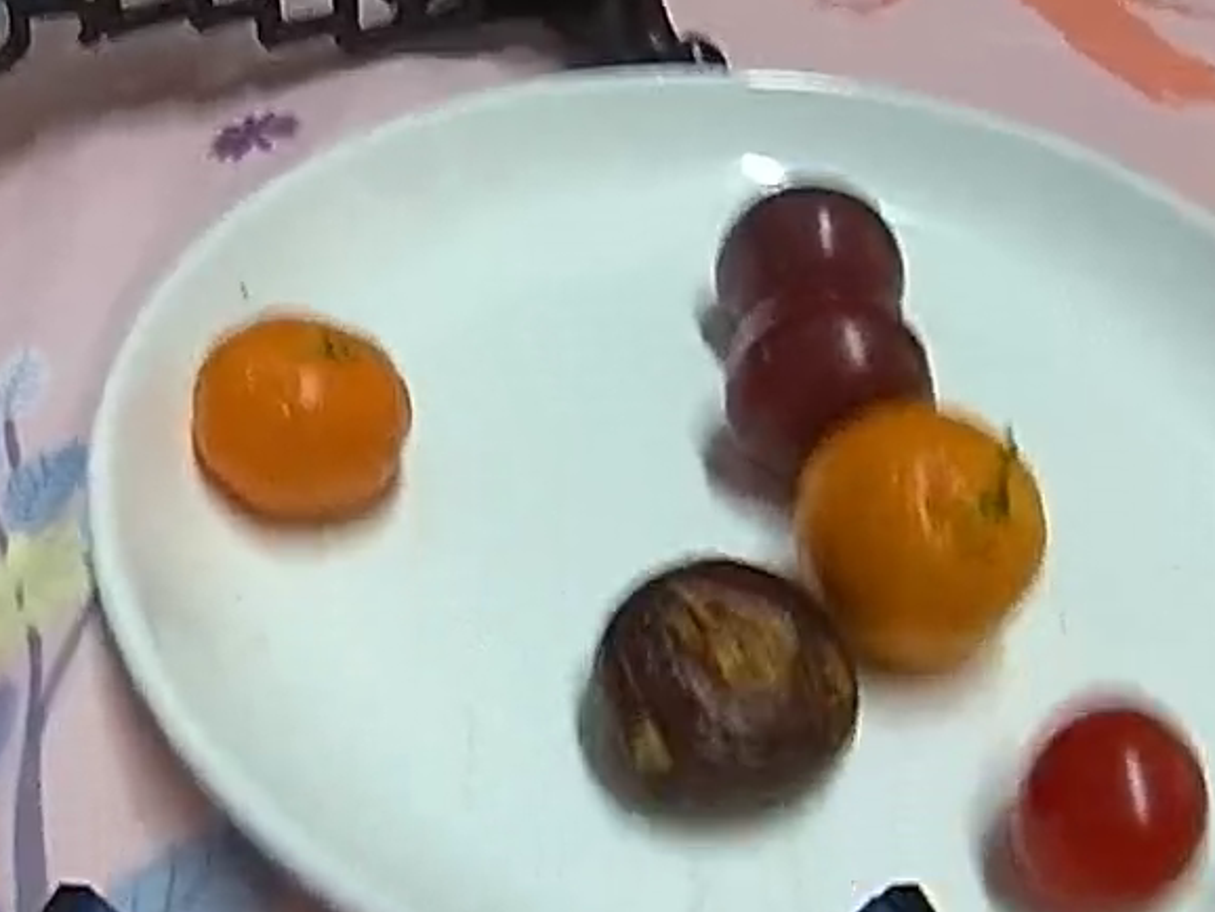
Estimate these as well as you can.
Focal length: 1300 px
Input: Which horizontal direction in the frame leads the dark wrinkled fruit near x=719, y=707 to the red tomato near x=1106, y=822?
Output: right
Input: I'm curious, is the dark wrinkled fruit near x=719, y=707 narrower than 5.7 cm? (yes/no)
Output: yes
